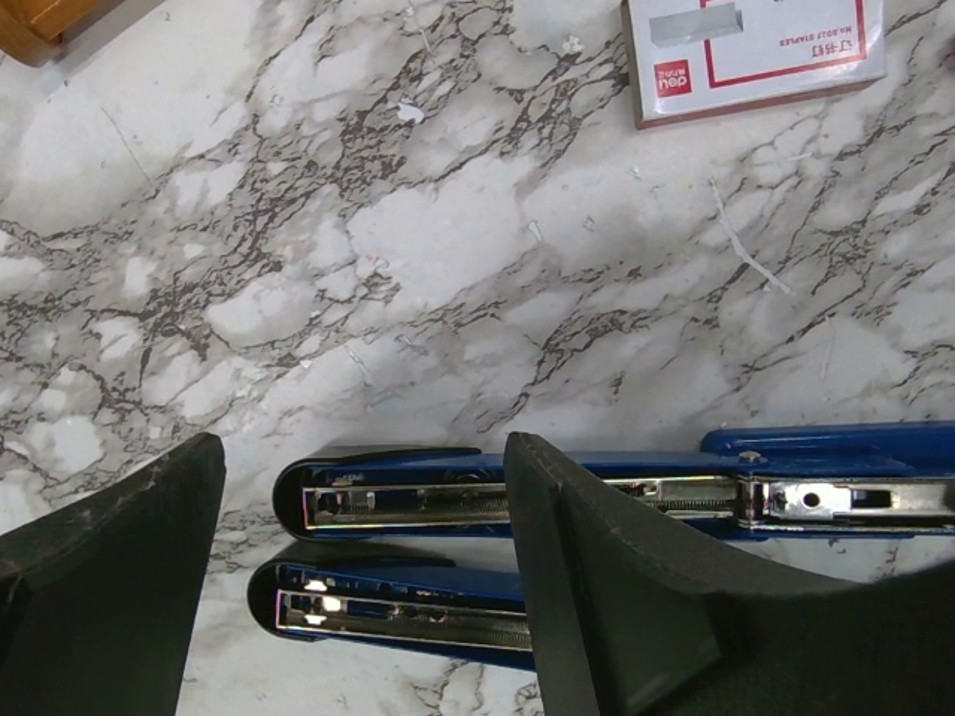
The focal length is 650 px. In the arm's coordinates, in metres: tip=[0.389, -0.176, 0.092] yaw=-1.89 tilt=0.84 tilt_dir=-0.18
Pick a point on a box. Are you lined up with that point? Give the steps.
Box: at (728, 55)
Spot straight below the gripper: (408, 411)
Error right in the image: about 0.097 m
Error up in the image: about 0.109 m
Image right, in the arm's axes = (cos(yaw), sin(yaw)) = (cos(-1.89), sin(-1.89)) = (-0.314, -0.949)
Image up, in the arm's axes = (-sin(yaw), cos(yaw)) = (0.949, -0.314)
Move = error right * image right + error up * image up = 0.097 * (-0.314, -0.949) + 0.109 * (0.949, -0.314) = (0.073, -0.126) m
New position = tip + move = (0.389, -0.176) + (0.073, -0.126) = (0.462, -0.302) m
Distance to move = sqrt(0.073^2 + (-0.126)^2) = 0.146 m
Lined up (within 0.02 m)? 0.146 >= 0.02, so no
